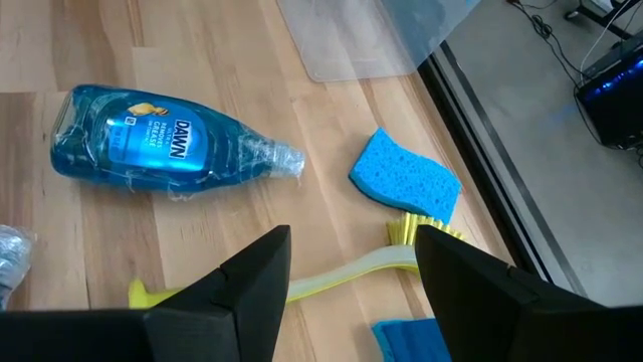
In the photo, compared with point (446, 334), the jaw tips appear higher.
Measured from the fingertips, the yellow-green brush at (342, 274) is 15.1 cm away.
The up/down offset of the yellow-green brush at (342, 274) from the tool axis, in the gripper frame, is 9.9 cm down.
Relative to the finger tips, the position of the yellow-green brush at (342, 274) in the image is lower.
